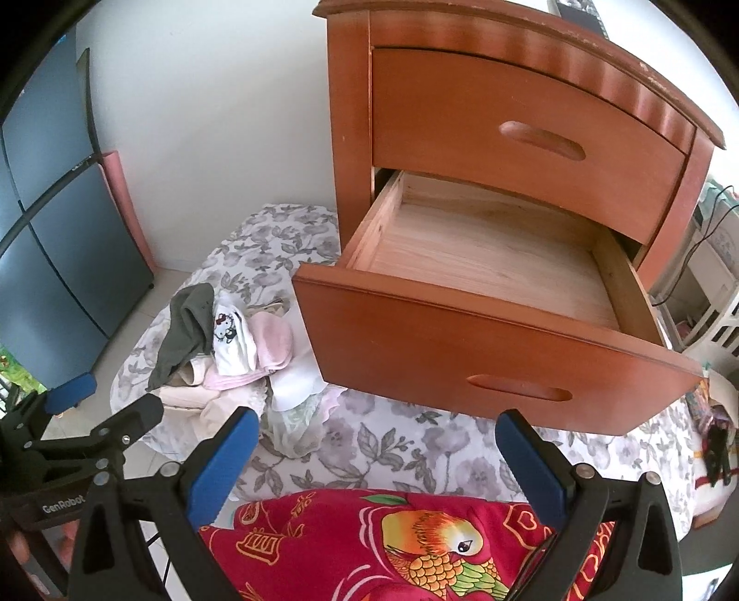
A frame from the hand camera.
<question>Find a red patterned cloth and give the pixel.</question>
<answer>(x=393, y=546)</answer>
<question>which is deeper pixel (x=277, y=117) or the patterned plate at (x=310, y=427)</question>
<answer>not visible</answer>
